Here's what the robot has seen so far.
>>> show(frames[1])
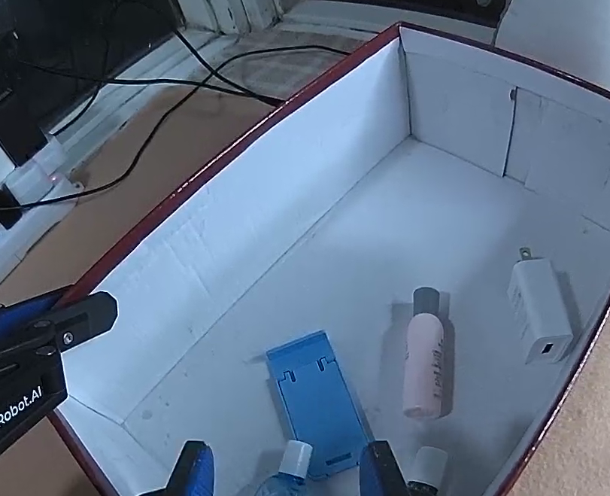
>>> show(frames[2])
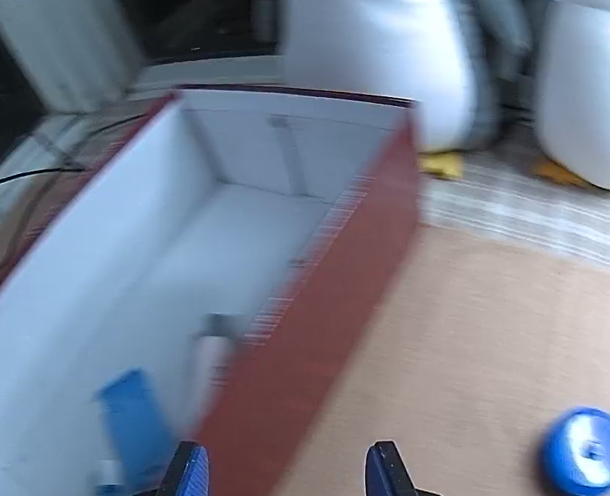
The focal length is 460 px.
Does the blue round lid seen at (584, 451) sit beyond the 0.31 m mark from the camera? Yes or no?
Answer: no
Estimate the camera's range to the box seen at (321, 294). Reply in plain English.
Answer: In this image, the depth of the box seen at (321, 294) is roughly 0.204 m.
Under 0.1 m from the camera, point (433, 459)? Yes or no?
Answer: no
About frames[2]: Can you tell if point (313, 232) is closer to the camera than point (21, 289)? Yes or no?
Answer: no
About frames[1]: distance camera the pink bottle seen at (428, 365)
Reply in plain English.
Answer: The pink bottle seen at (428, 365) sits 0.225 m from the camera.
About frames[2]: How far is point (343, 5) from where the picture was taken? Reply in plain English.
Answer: From where the picture was taken, point (343, 5) is about 0.290 m away.
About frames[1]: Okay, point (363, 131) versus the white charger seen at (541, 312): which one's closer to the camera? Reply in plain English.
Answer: Looking at point (363, 131) and the white charger seen at (541, 312), what sits nearer the lens is the white charger seen at (541, 312).
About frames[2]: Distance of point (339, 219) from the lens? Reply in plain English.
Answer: Judging by eye, point (339, 219) is 0.202 m from the camera.
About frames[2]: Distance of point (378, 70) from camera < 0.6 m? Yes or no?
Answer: yes
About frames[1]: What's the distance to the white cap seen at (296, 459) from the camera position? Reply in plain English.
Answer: The distance from the camera to the white cap seen at (296, 459) comes out to 0.197 m.
